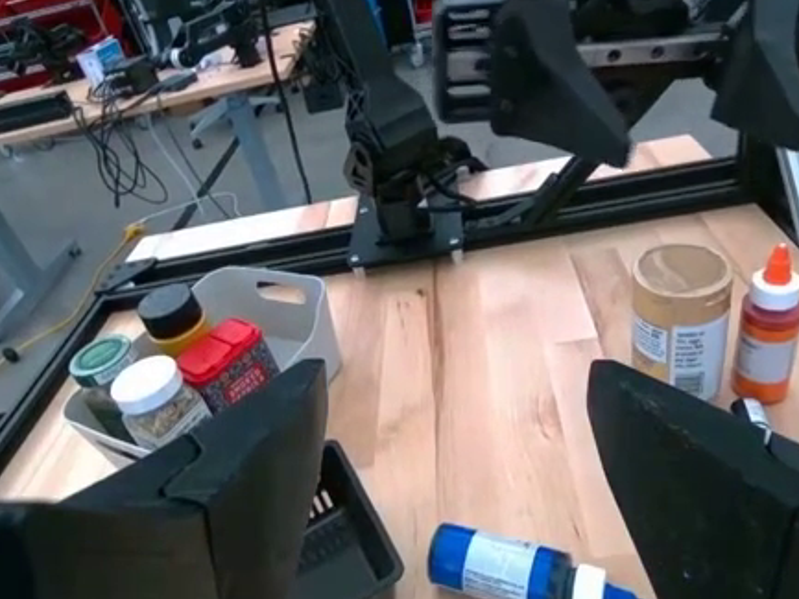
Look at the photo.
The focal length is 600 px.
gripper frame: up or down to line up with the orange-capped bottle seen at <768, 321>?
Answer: The gripper should go down.
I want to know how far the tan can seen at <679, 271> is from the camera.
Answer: The depth is 14.8 inches.
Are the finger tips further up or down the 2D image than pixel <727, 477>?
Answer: In the 2D image, the finger tips appear further up.
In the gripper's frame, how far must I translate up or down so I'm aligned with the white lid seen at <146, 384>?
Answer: Go 5.4 inches down.
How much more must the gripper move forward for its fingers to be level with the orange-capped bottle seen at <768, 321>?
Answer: Close to 9.7 inches.
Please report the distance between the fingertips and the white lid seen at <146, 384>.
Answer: Something like 13.3 inches.
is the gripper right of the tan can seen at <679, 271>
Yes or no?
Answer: no
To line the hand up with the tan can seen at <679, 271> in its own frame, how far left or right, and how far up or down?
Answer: The gripper should go 6.4 inches to the right and 2.5 inches down.
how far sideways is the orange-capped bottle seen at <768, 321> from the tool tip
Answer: It's 8.5 inches to the right.
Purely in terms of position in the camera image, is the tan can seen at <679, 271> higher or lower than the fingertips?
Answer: In the camera image, the tan can seen at <679, 271> appears higher than the fingertips.
